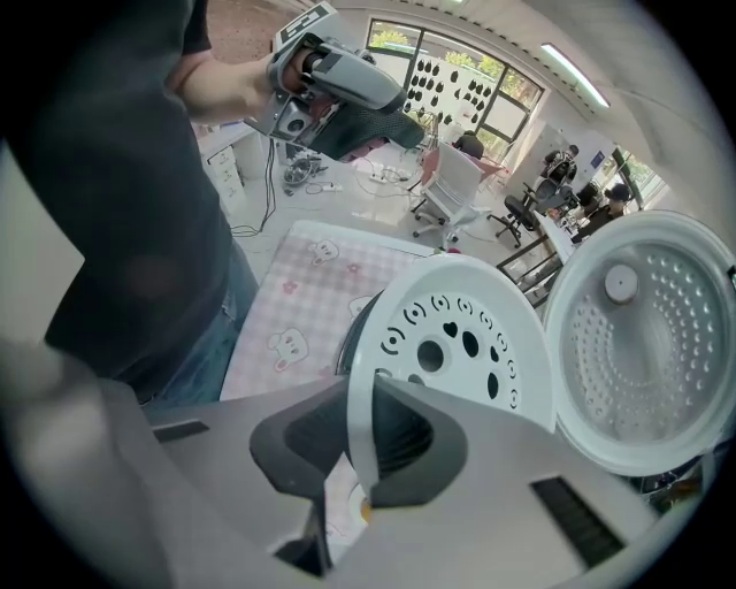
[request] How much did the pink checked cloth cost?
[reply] Can't tell from the photo.
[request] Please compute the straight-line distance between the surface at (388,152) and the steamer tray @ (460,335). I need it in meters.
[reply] 3.69 m
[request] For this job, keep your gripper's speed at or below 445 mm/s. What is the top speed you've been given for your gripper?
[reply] 445 mm/s
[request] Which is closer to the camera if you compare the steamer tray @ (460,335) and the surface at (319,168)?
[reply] the steamer tray @ (460,335)
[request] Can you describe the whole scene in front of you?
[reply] My gripper's jaws are holding the rim of a white basket with round and heart-shaped holes, beside an open rice-cooker-like lid and a pink checked cloth with cartoon bunnies. A person in a dark top and jeans stands on the left with another gripper device at their hand. Behind them is a bright room with office chairs, desks, large windows and a few other people.
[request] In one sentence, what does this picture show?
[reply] A gripper grasps a white perforated basket next to an open appliance lid, while a person stands nearby in a bright workspace.
